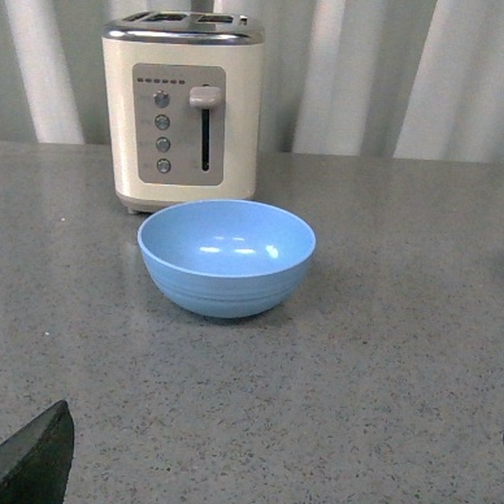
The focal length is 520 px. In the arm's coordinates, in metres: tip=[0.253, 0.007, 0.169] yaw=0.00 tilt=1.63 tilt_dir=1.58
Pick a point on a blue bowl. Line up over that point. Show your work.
Blue bowl: pixel (226, 259)
Spot straight below the gripper: below the picture
Error right in the picture ≈ -0.015 m
Error up in the picture ≈ 0.341 m
Picture right, in the arm's axes = (cos(yaw), sin(yaw)) = (cos(0.00), sin(0.00)) = (1.000, 0.000)
Picture up, in the arm's axes = (-sin(yaw), cos(yaw)) = (0.000, 1.000)
Move = error right * picture right + error up * picture up = -0.015 * (1.000, 0.000) + 0.341 * (0.000, 1.000) = (-0.015, 0.341) m
Target = tip + move = (0.253, 0.007) + (-0.015, 0.341) = (0.238, 0.348) m
Distance to move = sqrt((-0.015)^2 + 0.341^2) = 0.341 m
Lined up before the move (within 0.02 m)? 0.341 >= 0.02, so no
